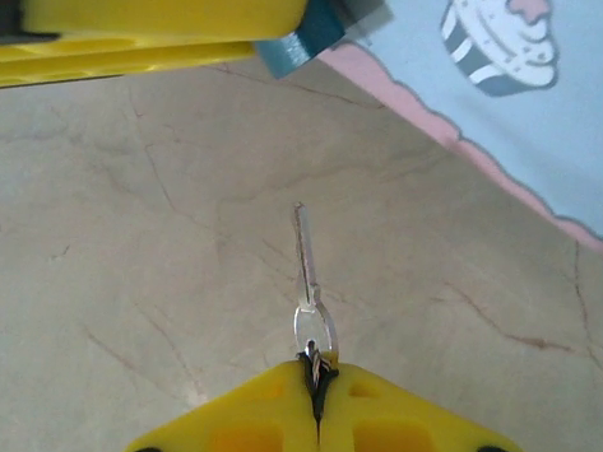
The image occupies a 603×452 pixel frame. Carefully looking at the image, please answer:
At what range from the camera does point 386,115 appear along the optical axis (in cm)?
14.0

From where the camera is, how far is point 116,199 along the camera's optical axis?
0.178 meters

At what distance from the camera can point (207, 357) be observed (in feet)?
0.474

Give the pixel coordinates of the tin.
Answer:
[571,89]

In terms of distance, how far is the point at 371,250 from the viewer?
131 millimetres

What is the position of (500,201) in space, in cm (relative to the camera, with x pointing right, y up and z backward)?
(4.8, 0.6, -12.0)

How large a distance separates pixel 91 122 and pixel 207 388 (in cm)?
11.6

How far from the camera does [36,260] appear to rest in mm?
187

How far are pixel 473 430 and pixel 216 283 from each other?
9.6 cm

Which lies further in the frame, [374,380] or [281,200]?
[281,200]

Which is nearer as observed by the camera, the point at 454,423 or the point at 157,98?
the point at 454,423

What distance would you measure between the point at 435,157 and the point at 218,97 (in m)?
0.079

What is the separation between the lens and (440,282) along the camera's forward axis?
12.1 cm

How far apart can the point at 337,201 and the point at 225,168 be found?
0.042 metres

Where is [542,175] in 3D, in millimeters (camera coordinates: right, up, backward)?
(32, 7, -65)

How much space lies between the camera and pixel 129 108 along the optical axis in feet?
0.617

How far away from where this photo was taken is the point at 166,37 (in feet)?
0.190

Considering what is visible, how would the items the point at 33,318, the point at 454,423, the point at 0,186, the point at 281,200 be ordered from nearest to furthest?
the point at 454,423 < the point at 281,200 < the point at 33,318 < the point at 0,186
